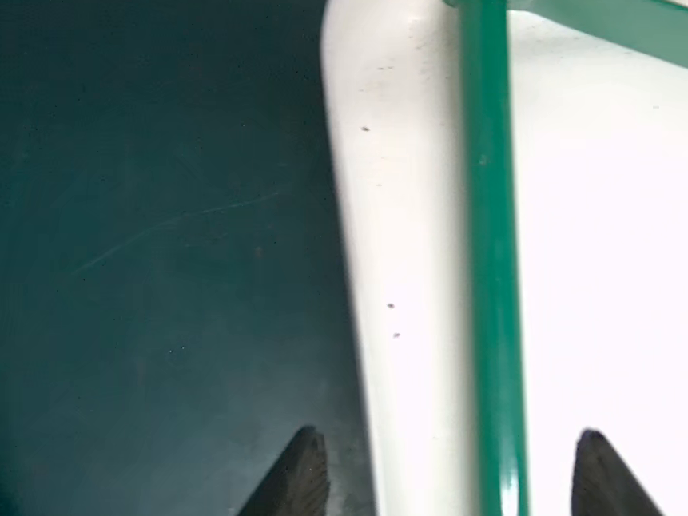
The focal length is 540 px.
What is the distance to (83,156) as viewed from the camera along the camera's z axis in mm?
222

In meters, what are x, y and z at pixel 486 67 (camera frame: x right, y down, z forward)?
(0.057, -0.072, 0.203)

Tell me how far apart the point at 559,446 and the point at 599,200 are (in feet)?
0.348

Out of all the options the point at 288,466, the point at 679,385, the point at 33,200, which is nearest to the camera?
the point at 288,466

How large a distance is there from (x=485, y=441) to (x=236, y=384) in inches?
3.95

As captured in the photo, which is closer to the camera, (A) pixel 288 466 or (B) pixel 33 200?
(A) pixel 288 466

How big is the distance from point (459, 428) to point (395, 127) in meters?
0.125

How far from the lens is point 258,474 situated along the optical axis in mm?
238

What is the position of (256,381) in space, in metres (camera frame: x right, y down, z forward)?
(-0.032, 0.044, 0.235)

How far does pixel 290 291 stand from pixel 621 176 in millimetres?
159

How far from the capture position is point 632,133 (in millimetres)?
234

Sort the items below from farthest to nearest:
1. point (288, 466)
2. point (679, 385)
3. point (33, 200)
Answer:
1. point (679, 385)
2. point (33, 200)
3. point (288, 466)

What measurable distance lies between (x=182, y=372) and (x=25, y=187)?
8.6 cm

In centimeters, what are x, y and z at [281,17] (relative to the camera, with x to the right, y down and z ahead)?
(-2.6, -9.5, 22.1)

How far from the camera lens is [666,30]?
0.652ft

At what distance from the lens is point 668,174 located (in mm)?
237

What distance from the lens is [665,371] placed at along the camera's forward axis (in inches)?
9.69

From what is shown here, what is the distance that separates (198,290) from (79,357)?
0.147 feet

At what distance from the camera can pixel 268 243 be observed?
230 millimetres

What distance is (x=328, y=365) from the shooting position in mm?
236

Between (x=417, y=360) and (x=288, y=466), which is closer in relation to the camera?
(x=288, y=466)

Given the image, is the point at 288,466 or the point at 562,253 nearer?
the point at 288,466

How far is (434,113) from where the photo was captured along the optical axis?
0.746ft
